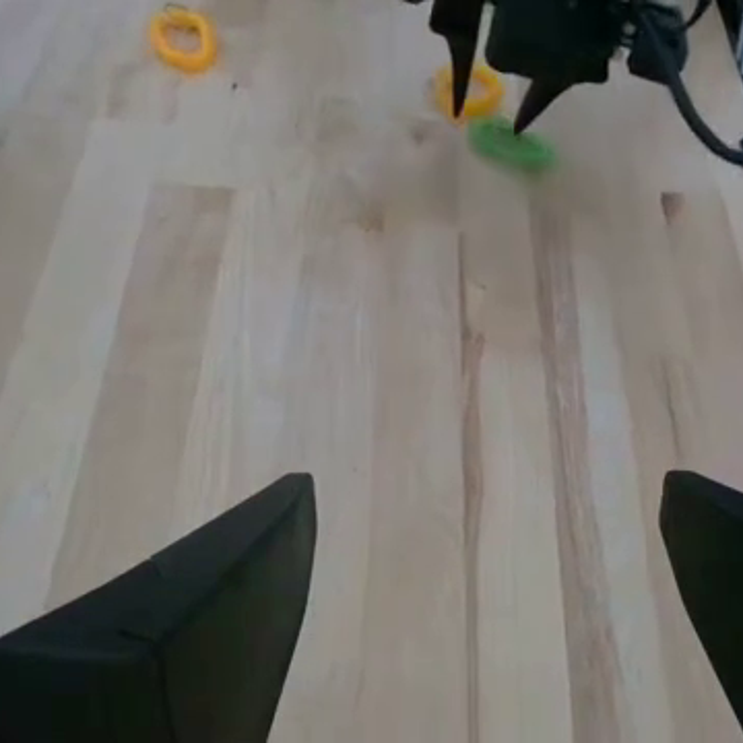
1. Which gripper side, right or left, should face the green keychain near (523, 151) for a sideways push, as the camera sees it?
right
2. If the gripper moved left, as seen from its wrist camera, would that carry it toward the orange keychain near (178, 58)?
yes
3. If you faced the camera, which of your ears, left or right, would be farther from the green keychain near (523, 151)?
right
